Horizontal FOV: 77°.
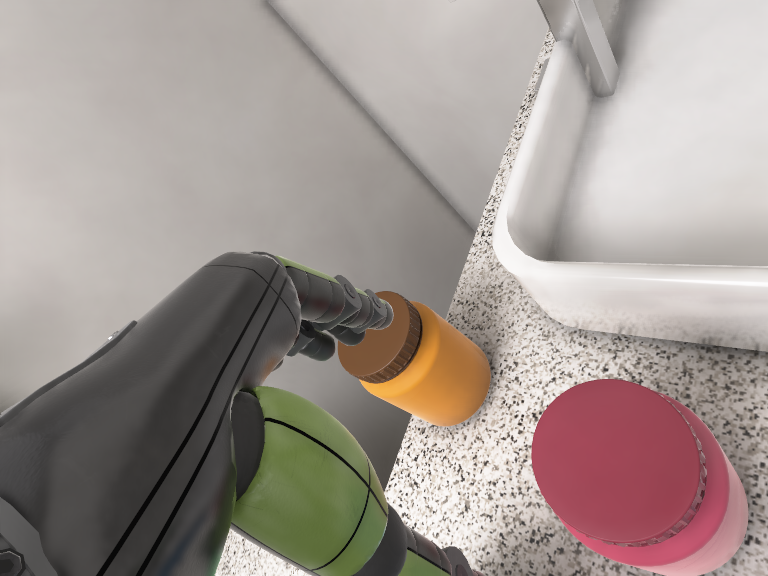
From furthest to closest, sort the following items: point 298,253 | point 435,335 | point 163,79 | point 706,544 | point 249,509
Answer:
1. point 298,253
2. point 163,79
3. point 435,335
4. point 706,544
5. point 249,509

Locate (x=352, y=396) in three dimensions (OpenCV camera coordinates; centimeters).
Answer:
(-7.5, 25.8, 114.7)

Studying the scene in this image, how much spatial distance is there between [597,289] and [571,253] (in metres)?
0.115

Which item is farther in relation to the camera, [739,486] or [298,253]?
[298,253]

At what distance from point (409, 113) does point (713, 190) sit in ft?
2.553

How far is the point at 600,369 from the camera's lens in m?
0.400

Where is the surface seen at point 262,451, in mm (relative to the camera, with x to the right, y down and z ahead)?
(-24, 32, 93)

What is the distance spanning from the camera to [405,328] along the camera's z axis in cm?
37.6

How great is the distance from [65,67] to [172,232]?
0.276 m

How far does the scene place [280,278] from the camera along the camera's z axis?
0.134 meters

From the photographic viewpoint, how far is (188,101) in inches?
32.64

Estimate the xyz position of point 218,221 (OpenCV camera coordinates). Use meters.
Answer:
(-0.303, -0.122, 0.881)

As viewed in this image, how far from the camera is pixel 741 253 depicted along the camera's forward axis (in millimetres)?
358

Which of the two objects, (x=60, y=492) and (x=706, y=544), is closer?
(x=60, y=492)

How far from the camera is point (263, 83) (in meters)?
0.929

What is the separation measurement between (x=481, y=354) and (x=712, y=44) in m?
0.367

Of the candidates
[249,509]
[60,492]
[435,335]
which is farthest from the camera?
[435,335]

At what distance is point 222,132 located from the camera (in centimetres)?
87.6

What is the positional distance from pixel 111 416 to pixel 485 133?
1.064 m

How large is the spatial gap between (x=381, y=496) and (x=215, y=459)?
4.6 cm

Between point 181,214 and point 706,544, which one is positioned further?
point 181,214

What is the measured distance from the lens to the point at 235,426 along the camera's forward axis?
9.2 cm

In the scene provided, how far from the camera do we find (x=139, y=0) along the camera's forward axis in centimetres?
76.4
